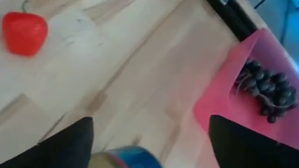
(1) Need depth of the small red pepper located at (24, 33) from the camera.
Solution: Estimated at 19.7cm.
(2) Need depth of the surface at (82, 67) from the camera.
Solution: Estimated at 25.2cm.
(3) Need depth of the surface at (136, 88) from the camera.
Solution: Estimated at 28.9cm.
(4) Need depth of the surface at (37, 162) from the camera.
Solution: Estimated at 6.0cm.
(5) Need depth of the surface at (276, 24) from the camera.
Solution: Estimated at 326.0cm.
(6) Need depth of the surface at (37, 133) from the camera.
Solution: Estimated at 19.8cm.
